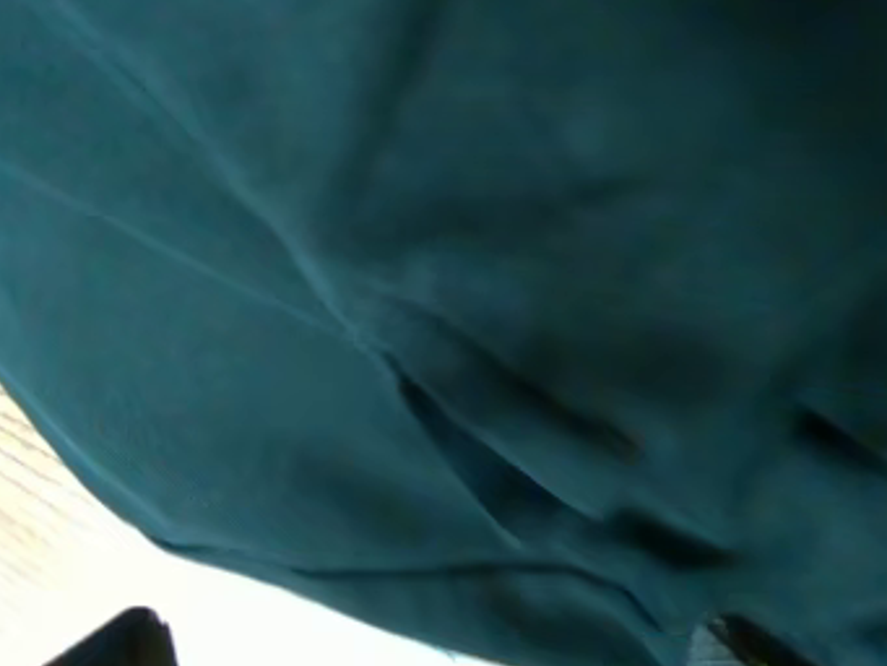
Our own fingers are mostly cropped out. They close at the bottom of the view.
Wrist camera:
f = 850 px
**What's the remaining forward stroke to the garment at x=596, y=258?**
Moving straight along its axis, the tool tip reaches the level of the garment at x=596, y=258 after 44 millimeters.

**How much should the hand move in the plane normal to the approach direction to point right at the garment at x=596, y=258?**
Getting the TCP in line with the garment at x=596, y=258 takes 24 millimeters right and 32 millimeters up.

